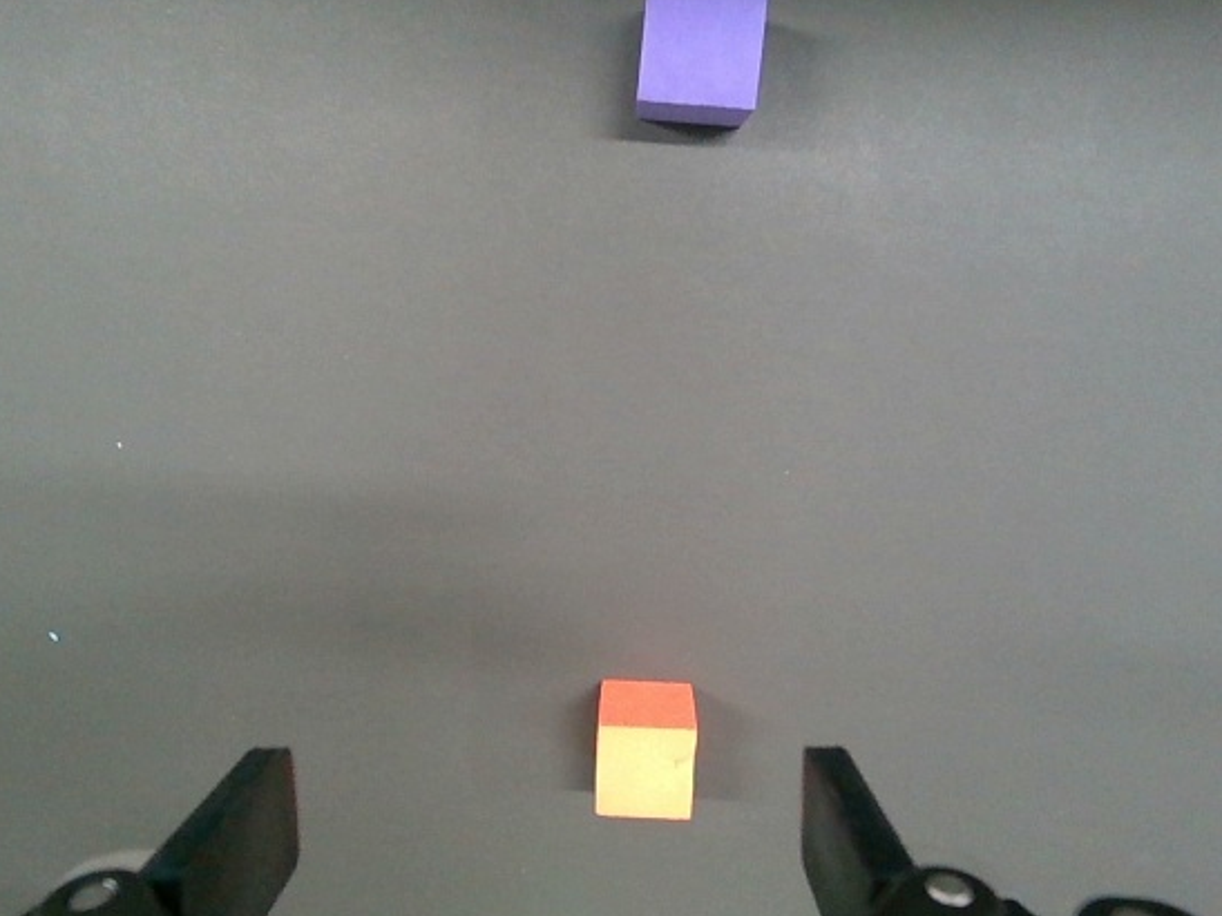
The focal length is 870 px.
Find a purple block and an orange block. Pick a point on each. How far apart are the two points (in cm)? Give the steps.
Purple block: pixel (704, 27), depth ≈ 42.7 cm
Orange block: pixel (644, 716), depth ≈ 53.5 cm
Offset across the image ≈ 37.2 cm
Depth offset = 53.5 − 42.7 = 10.8 cm
Straight-line distance = √(offset across the image² + depth offset²) = √(37.2² + 10.8²) = 38.7 cm
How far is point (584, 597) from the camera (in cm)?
56.5
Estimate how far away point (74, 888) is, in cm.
10.4
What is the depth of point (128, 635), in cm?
59.1
